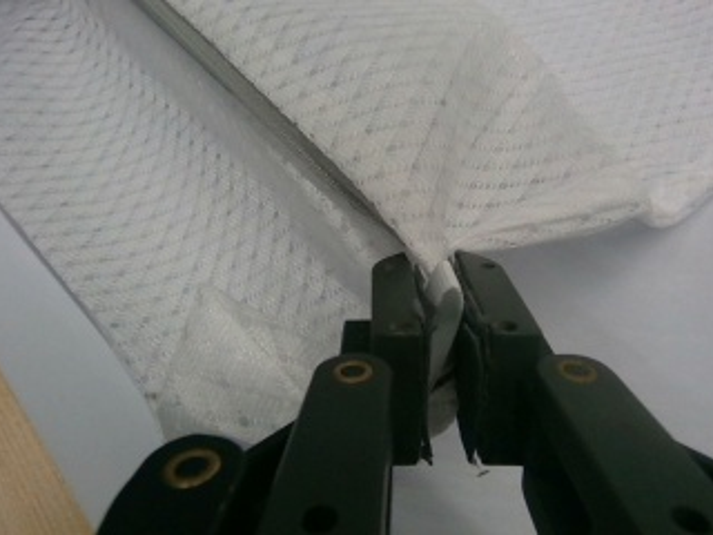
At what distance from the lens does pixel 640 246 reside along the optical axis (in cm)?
15.4

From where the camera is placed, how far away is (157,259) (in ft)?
0.53

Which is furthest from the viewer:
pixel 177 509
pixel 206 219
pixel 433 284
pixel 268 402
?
pixel 206 219

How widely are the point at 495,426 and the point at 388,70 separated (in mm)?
90

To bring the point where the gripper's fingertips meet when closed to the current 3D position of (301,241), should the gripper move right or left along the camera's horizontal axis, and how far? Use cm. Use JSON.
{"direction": "left", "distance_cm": 3.4}

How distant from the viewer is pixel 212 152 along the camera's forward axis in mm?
175

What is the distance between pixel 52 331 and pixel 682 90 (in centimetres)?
23.6

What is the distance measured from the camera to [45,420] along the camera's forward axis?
15.1cm

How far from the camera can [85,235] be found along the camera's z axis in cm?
16.8

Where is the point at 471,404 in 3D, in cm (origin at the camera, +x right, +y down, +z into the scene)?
(1.9, 2.2, 7.8)

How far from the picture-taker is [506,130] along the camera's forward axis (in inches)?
5.87

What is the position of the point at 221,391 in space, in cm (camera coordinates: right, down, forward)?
(-3.5, 3.3, 13.0)

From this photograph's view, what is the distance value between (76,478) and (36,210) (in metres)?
0.09

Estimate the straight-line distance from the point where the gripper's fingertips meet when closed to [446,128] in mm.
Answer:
46

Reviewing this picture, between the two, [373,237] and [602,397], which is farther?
[373,237]

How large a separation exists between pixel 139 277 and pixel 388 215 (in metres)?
0.09

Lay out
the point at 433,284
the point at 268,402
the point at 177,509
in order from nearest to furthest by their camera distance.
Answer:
1. the point at 177,509
2. the point at 433,284
3. the point at 268,402

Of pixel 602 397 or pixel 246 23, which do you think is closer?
pixel 602 397

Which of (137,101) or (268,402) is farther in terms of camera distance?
(137,101)

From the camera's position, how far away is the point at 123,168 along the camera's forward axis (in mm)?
179

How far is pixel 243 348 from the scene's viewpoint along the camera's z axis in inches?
5.32

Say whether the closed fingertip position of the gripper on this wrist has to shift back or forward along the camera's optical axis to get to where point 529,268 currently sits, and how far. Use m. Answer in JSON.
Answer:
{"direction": "forward", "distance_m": 0.043}

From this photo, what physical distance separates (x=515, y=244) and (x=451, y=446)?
0.06m

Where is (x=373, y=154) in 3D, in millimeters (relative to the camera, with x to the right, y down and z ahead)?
(4, -26, 111)

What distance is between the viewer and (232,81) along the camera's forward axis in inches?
6.34

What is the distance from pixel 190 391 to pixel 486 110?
0.12m

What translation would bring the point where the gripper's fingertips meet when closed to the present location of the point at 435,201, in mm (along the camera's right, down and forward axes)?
(2, -22, 1)
